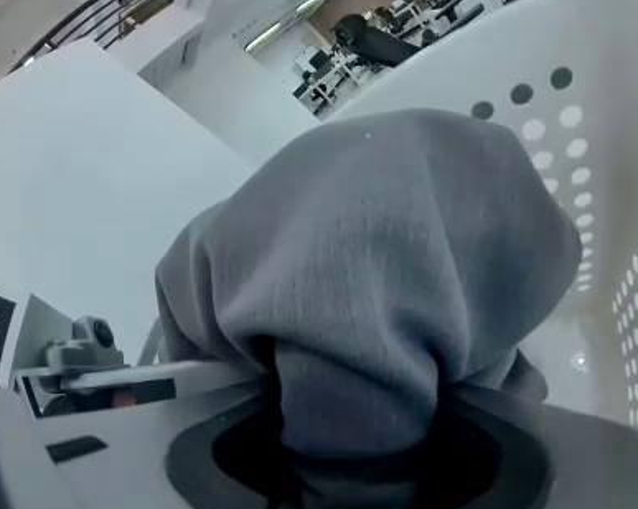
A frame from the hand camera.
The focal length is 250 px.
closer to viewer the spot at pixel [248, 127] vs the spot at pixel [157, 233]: the spot at pixel [157, 233]
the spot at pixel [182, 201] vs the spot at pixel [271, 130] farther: the spot at pixel [271, 130]
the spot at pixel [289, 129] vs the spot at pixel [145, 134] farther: the spot at pixel [289, 129]
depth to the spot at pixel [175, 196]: 110.2 centimeters
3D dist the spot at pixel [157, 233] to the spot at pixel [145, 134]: 47.7 centimeters
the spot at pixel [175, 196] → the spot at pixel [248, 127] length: 343.8 centimeters
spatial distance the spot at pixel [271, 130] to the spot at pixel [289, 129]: 35.7 centimeters
